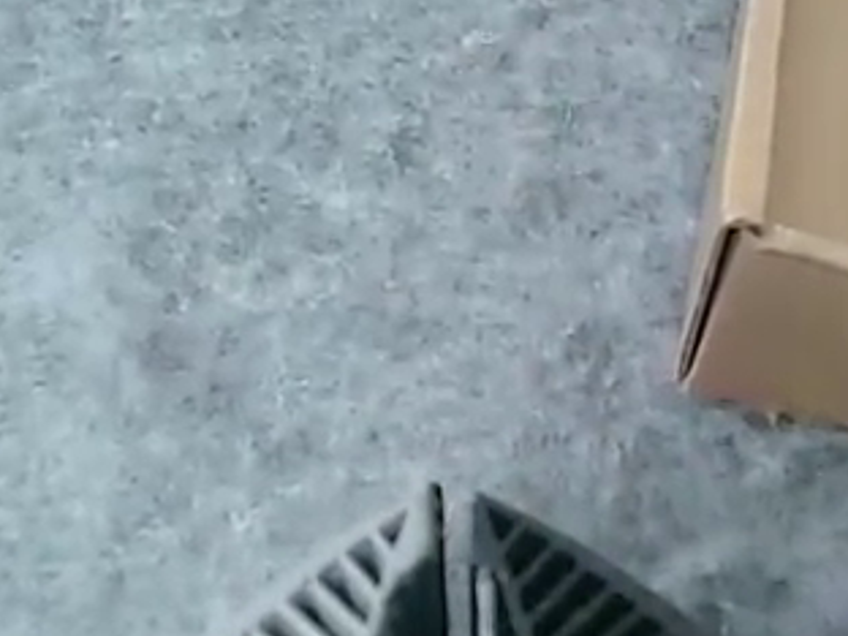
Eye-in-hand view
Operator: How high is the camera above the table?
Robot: 0.164 meters
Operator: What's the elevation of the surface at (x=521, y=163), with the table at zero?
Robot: 0.000 meters
